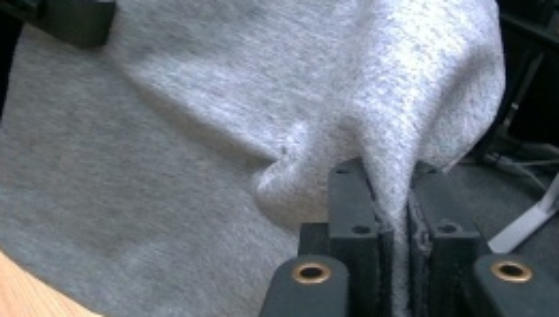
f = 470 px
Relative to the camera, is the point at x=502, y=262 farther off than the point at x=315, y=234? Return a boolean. False
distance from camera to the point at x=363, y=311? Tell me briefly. It's roughly 80 mm from the lens.
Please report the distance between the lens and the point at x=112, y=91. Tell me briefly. I'd estimate 181 mm.
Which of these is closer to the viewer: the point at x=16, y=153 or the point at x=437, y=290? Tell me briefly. The point at x=437, y=290 is closer to the camera.
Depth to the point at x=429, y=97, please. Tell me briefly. I'd estimate 109 mm.
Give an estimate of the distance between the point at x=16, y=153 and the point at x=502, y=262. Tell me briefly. Best guess: 186 mm.
